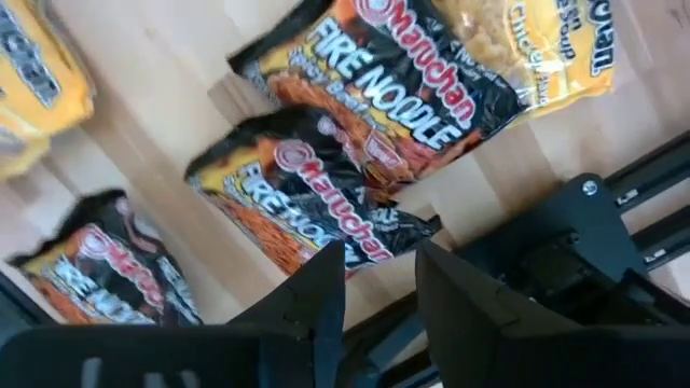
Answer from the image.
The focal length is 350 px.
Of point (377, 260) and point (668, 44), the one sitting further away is point (668, 44).
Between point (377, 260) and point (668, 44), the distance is 0.274m.
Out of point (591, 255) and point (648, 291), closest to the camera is point (648, 291).
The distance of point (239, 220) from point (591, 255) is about 0.244m.
